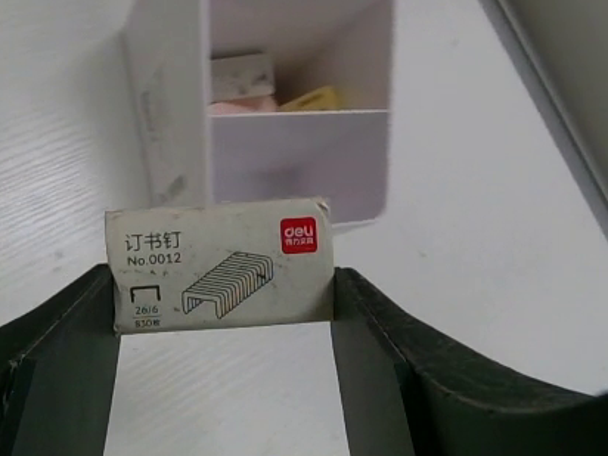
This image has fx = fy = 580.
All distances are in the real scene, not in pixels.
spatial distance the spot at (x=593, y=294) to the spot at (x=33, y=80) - 420 mm.
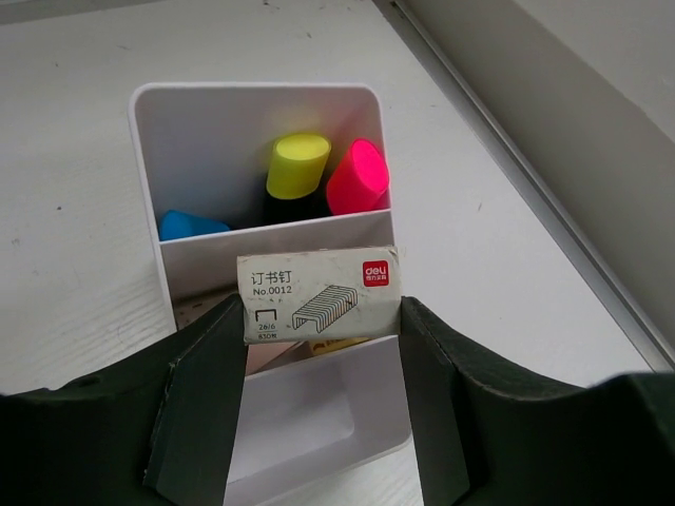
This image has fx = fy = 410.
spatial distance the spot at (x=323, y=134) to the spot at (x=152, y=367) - 133 mm.
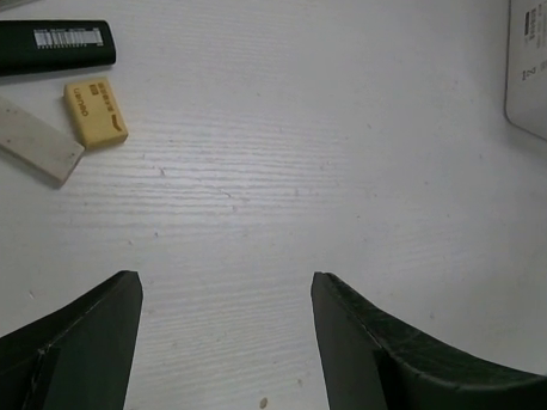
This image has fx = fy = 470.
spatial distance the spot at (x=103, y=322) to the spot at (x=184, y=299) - 135 mm.
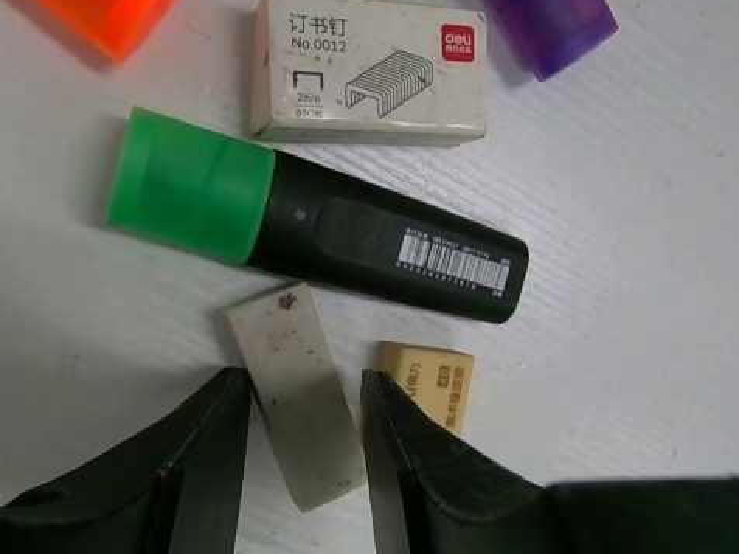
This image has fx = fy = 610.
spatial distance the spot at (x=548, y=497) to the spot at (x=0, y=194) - 134 mm.
